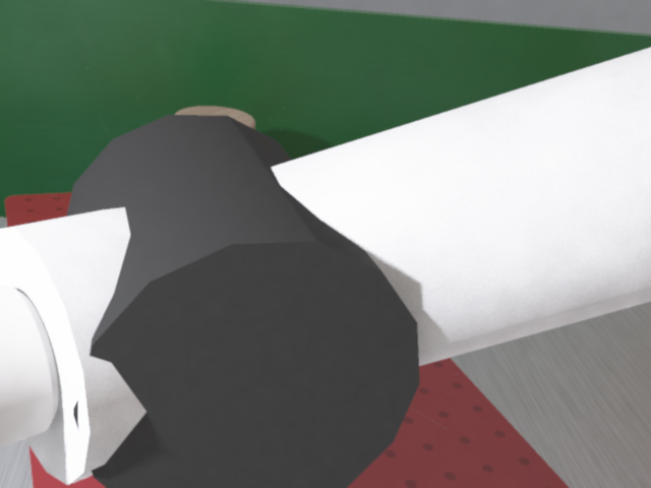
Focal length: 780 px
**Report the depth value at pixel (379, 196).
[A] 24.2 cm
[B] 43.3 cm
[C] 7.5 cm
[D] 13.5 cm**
[A] 24.2 cm

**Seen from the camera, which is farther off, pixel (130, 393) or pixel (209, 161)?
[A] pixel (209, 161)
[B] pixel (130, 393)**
[A] pixel (209, 161)

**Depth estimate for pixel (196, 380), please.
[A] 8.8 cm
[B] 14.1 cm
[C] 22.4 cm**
[C] 22.4 cm

